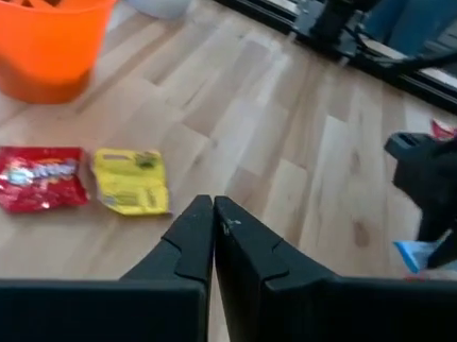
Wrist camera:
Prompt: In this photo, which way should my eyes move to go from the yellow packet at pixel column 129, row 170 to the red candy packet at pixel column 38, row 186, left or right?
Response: Left

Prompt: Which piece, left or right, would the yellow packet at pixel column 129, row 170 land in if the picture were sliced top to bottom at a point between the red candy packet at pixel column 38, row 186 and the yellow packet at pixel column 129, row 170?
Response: Right

